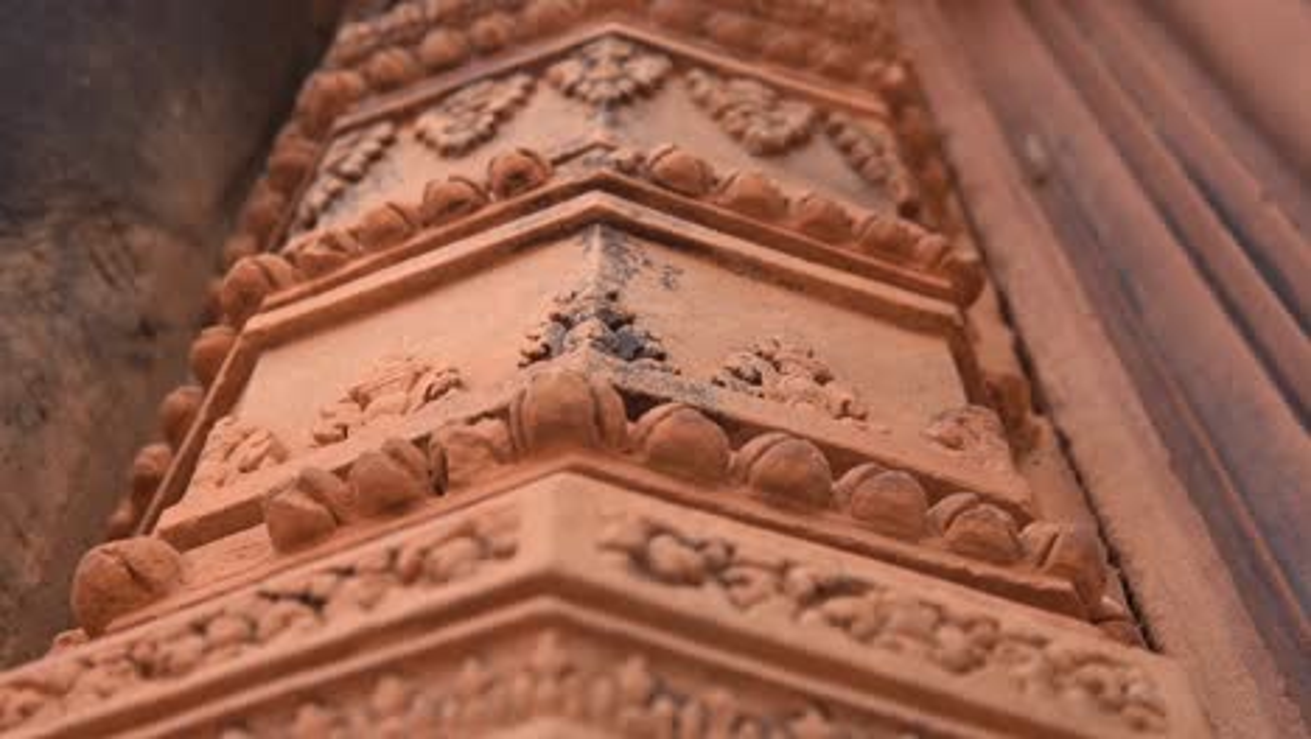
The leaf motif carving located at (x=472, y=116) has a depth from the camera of 53.0 in.
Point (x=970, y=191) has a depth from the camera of 62.4 in.
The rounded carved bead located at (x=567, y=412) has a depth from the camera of 37.2 in.
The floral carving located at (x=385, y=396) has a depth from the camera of 42.1 in.
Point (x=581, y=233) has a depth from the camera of 44.7 in.
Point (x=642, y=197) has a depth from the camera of 46.1 in.
